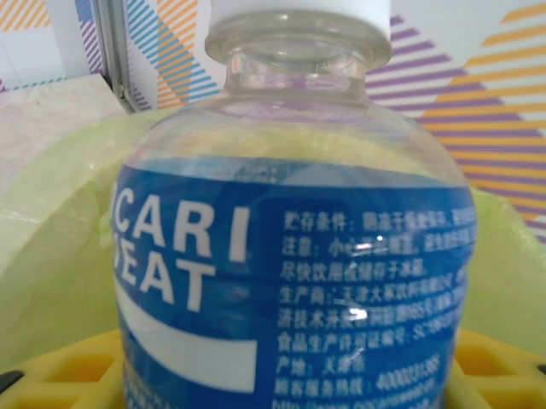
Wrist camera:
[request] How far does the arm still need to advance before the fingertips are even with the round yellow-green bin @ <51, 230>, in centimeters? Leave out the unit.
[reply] 3.5
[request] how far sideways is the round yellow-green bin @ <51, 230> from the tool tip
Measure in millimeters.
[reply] left: 79
